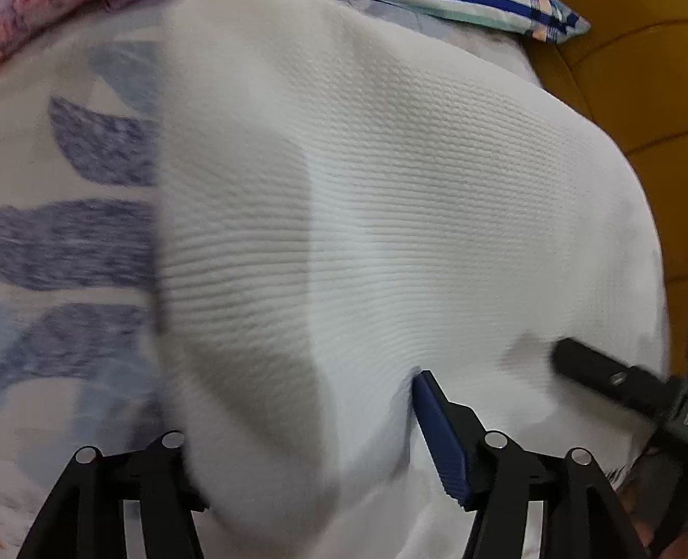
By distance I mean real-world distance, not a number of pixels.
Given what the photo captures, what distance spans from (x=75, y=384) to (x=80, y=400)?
0.035ft

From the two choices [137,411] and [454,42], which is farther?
[454,42]

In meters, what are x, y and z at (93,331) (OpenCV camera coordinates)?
(-0.152, 0.029, 0.146)

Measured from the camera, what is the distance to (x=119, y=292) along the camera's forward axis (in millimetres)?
156

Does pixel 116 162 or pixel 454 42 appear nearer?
pixel 116 162

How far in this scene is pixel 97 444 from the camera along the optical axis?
0.133 metres

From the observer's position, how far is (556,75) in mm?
339

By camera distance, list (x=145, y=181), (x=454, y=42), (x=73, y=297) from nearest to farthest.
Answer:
(x=73, y=297), (x=145, y=181), (x=454, y=42)

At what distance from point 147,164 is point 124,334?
11.1 cm

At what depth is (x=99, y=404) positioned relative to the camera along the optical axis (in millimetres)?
139

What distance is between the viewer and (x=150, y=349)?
15.8cm

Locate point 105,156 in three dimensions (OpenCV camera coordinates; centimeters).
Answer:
(-16.2, -8.8, 15.9)

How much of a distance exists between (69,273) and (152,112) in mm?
126

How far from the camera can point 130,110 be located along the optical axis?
0.548 ft

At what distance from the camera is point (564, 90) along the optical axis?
1.103 ft

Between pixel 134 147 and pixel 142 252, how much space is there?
3.04 inches

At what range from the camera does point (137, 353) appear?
0.155 metres

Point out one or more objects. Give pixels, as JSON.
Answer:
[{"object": "floral-printed bed sheet", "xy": [48, 244]}, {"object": "white waffle-knit garment", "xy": [383, 213]}]
